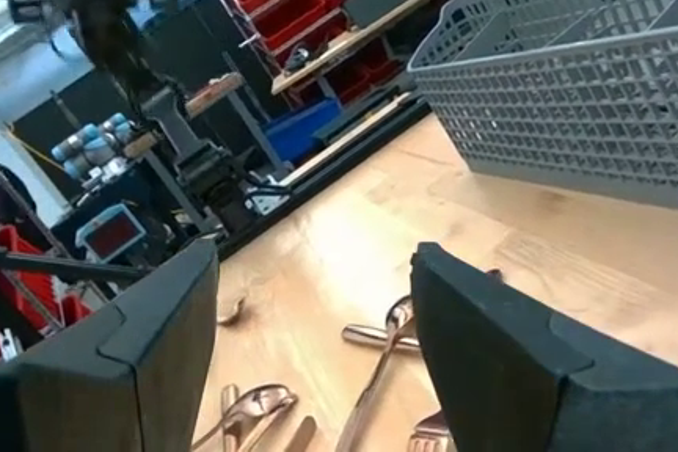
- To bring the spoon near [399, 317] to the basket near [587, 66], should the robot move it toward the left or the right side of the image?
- right
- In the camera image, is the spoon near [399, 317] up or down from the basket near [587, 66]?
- down
